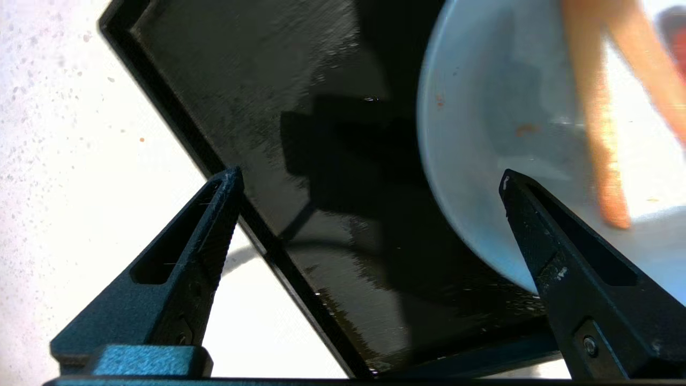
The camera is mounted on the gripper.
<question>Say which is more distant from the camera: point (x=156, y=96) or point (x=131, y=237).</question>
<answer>point (x=131, y=237)</answer>
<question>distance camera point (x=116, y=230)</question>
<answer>10.0 inches</answer>
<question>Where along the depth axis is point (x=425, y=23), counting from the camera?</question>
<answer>5.7 inches</answer>
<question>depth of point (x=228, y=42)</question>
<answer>6.9 inches</answer>
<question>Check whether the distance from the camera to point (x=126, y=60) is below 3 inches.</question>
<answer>no</answer>
